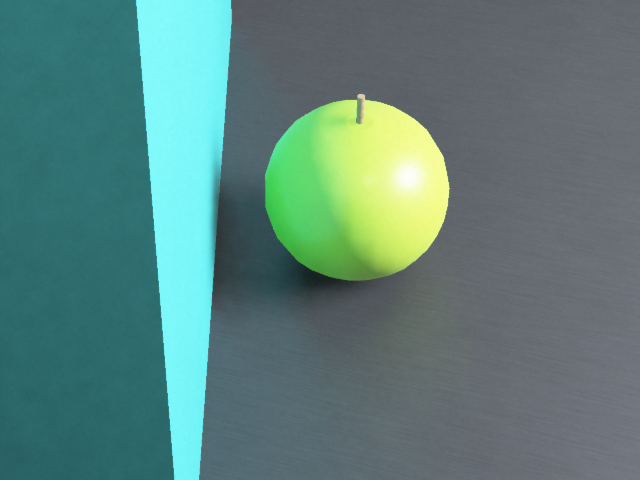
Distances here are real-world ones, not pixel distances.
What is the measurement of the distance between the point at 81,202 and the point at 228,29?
308 mm

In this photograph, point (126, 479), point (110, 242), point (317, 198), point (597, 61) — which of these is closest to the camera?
point (110, 242)

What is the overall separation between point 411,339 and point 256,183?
95mm

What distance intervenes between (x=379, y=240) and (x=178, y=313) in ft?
0.400

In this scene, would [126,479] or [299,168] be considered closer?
[126,479]

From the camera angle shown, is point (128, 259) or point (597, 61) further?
point (597, 61)

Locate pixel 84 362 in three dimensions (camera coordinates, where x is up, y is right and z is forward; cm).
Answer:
(-2.6, -5.0, 28.4)

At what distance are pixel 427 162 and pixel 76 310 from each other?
7.20 inches

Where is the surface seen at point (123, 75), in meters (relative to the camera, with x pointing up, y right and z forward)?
(0.029, -0.034, 0.236)

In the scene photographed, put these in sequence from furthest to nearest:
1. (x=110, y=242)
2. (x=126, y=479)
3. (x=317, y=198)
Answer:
(x=317, y=198), (x=126, y=479), (x=110, y=242)

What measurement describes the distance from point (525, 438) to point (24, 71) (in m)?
0.226

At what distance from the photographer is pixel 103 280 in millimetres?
268

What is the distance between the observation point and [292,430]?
409mm

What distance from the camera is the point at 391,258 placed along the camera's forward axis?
433 millimetres

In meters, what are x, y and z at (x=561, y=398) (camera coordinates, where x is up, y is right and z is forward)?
(-0.049, 0.075, 0.421)

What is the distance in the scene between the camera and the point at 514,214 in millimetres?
487

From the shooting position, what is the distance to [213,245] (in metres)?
0.458

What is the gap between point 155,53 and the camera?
0.847 ft

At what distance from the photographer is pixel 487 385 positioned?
0.424 meters

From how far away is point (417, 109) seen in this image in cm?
53.3

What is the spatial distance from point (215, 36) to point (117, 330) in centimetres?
20.2

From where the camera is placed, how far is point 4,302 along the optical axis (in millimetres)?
272
